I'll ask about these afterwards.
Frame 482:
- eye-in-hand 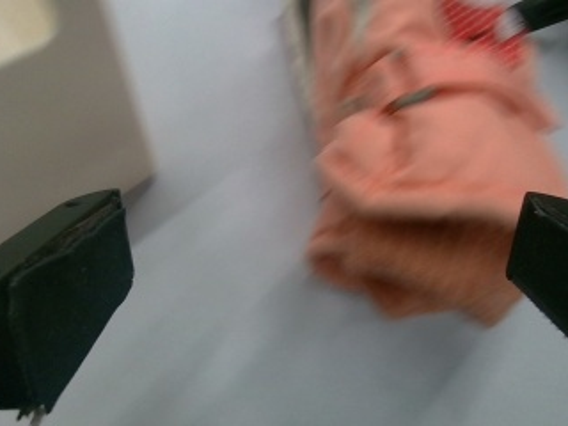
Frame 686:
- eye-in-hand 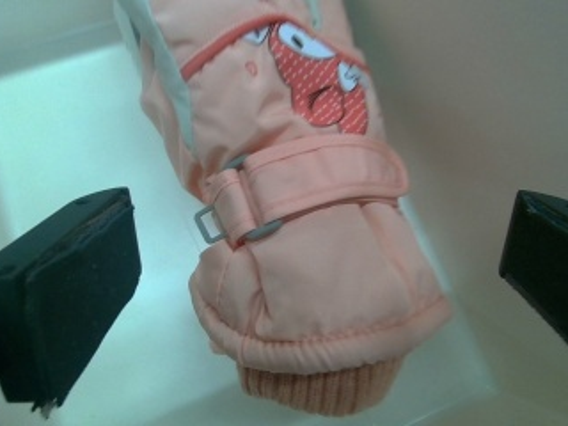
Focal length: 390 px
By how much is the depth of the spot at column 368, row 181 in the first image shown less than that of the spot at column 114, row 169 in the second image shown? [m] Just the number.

0.109

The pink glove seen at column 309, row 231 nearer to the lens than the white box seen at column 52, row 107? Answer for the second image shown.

Yes.

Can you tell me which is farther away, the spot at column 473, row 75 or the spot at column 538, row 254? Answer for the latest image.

spot at column 473, row 75

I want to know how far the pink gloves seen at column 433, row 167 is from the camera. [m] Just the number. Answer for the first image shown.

0.094

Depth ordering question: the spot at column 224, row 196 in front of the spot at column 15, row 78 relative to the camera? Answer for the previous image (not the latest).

No.

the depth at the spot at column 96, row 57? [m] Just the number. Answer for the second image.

0.222

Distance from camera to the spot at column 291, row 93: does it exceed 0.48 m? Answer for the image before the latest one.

No.

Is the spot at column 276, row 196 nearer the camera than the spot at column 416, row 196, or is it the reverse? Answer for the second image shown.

spot at column 276, row 196

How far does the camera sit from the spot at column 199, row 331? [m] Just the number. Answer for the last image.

0.192

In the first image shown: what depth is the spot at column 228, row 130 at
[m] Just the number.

0.212

